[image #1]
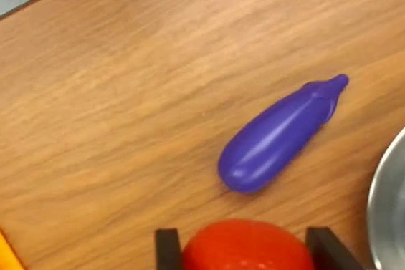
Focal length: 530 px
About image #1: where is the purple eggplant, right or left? right
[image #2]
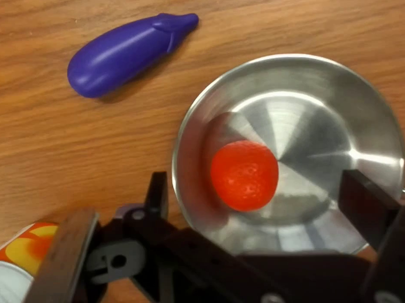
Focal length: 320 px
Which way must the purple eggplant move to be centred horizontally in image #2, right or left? right
